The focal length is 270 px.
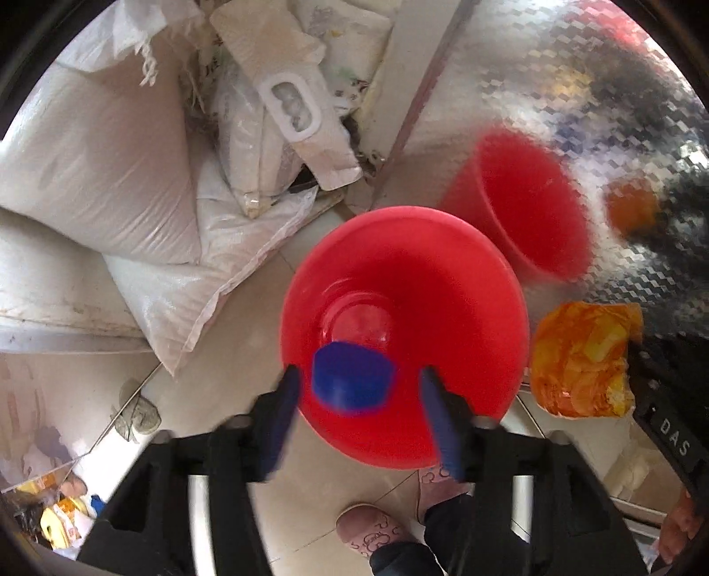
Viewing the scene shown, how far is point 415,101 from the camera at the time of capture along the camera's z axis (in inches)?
6.74

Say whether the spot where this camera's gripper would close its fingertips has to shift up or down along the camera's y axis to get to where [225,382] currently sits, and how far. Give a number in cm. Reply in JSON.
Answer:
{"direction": "down", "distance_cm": 10.8}

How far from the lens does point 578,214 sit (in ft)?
0.457

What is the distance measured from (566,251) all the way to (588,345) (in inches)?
4.33

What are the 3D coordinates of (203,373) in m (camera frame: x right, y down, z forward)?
(-0.263, 0.129, 0.393)

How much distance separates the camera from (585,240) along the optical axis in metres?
0.147

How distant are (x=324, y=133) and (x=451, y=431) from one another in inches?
10.50

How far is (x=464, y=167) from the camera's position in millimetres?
203

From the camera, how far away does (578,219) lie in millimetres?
142

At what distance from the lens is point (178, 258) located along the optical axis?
0.252 metres

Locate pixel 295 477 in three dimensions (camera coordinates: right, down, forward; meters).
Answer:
(-0.110, 0.317, 0.391)

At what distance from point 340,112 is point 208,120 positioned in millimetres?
148

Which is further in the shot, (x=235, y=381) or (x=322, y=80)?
(x=235, y=381)

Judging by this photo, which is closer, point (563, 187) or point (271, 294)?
point (563, 187)

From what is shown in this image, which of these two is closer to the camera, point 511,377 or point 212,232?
point 511,377

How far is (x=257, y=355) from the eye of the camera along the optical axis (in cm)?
41.5

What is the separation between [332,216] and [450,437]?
44.2 cm

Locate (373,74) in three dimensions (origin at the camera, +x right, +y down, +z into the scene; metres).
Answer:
(0.013, -0.194, 0.177)

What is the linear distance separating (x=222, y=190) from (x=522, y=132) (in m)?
0.308

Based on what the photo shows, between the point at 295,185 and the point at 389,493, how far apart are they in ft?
1.763

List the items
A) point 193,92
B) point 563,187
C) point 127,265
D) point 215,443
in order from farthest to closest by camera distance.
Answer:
point 127,265, point 193,92, point 563,187, point 215,443

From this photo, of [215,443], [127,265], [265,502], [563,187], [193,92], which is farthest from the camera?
[265,502]

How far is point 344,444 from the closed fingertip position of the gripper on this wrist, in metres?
0.096

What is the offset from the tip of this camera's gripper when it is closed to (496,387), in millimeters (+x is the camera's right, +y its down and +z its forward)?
(132, 51, 94)

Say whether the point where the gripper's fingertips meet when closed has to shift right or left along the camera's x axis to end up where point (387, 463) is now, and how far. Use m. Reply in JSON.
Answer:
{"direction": "right", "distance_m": 0.023}

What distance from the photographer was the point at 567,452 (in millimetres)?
50

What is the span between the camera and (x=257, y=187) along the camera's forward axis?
0.273 m
